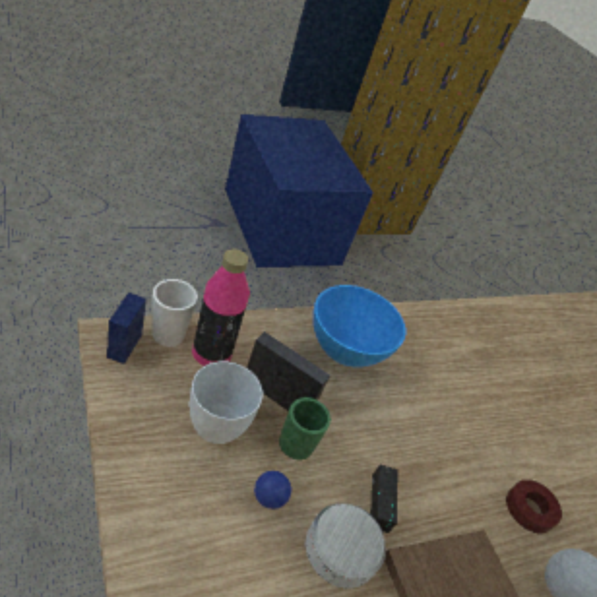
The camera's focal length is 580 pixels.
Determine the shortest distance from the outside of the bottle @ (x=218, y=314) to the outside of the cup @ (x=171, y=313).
1 cm

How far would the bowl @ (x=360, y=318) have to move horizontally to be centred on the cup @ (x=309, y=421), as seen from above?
20 cm

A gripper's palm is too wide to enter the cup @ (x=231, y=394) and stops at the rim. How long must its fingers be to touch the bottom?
7 cm

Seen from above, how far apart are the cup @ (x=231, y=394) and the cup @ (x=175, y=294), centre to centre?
16 cm

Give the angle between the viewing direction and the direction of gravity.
49 deg

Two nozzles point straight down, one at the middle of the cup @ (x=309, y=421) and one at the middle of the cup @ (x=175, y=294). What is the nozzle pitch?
24 cm

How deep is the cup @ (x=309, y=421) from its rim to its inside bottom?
6 cm

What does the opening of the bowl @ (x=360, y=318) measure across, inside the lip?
13 cm

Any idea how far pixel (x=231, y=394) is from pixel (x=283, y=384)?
7 cm

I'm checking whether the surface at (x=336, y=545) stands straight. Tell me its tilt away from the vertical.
90 deg

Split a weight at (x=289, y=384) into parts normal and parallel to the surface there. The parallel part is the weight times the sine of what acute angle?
90 deg

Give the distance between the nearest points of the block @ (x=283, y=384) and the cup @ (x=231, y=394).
4 cm

